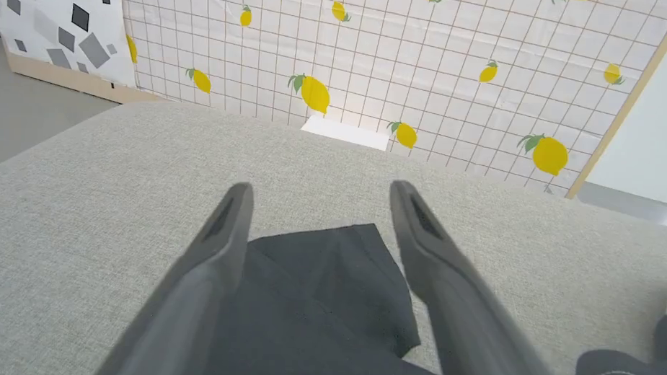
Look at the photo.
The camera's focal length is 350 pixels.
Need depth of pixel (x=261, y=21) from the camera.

87.5 cm

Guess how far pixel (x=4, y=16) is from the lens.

103.5 cm

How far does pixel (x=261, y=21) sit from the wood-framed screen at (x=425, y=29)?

40.3 cm

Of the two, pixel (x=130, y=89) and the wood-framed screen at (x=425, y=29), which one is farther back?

pixel (x=130, y=89)

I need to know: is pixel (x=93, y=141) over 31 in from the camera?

nope

